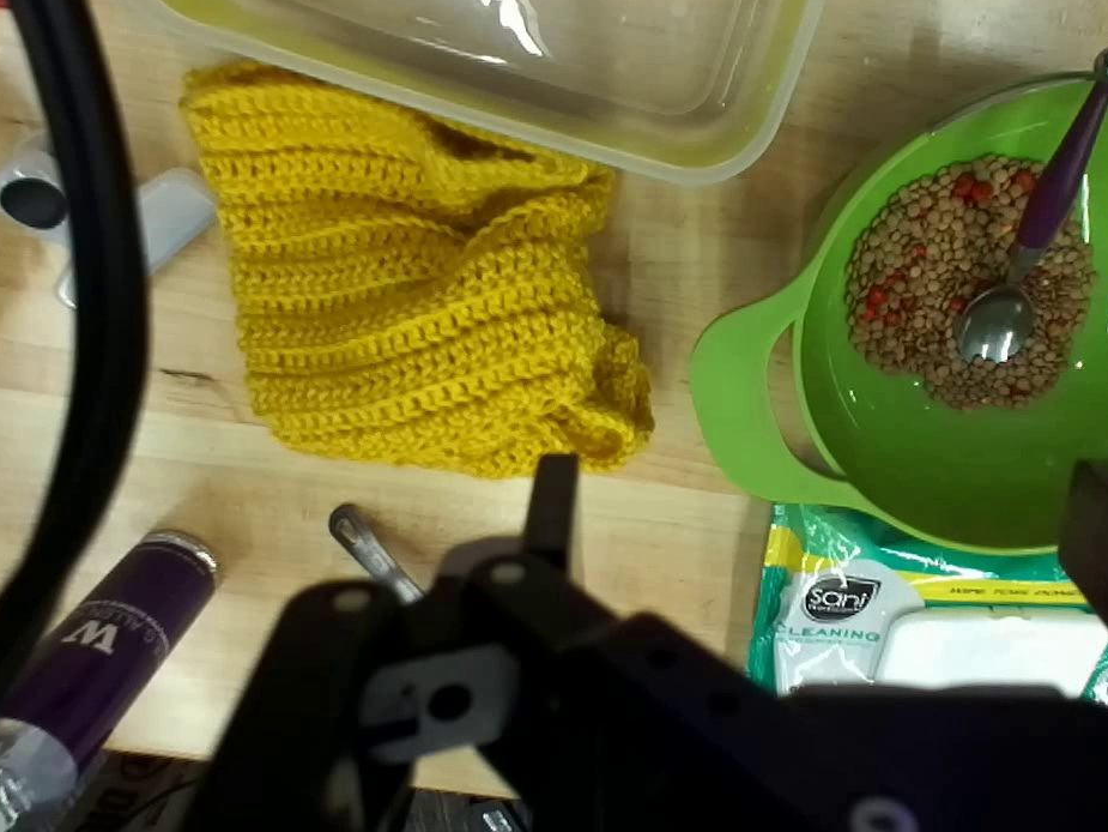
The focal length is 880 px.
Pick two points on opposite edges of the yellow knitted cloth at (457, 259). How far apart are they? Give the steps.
True size ≈ 15.6 cm
Opposite edges: (236, 299), (587, 237)
Apparent size = √((587 - 236)² + (299 - 237)²) = 356 px
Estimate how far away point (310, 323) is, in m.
0.36
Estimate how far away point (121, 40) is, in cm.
36.1
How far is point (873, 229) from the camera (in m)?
0.37
